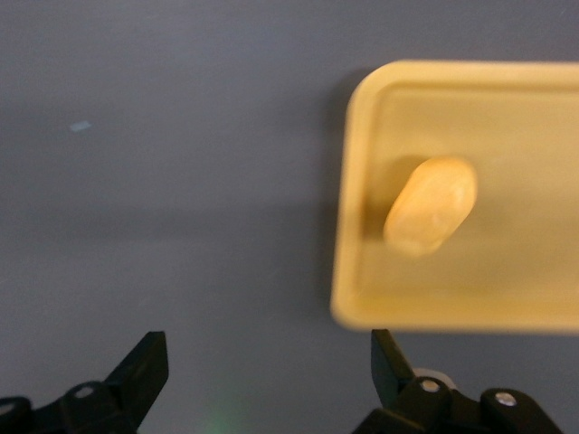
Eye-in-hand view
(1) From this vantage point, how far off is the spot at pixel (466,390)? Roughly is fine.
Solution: 45 cm.
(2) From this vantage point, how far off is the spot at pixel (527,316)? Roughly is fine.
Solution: 37 cm.
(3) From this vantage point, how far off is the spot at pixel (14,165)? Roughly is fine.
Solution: 32 cm.
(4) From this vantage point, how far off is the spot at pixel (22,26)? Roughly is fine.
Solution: 27 cm.
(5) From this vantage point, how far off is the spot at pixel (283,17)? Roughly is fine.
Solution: 26 cm.
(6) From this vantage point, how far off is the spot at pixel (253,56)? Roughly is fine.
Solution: 28 cm.
